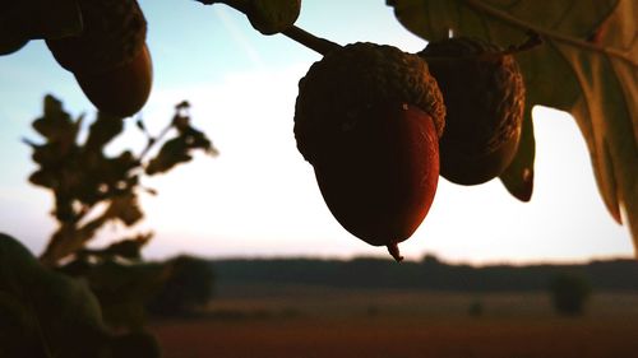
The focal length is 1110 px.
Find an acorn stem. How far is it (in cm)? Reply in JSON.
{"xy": [310, 40], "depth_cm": 14.6}
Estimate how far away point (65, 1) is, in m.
0.134
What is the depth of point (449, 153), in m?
0.164
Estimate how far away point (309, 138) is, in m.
0.148
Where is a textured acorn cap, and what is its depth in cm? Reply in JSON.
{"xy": [360, 92], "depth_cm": 14.8}
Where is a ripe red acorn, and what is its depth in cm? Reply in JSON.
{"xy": [371, 138], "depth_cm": 14.5}
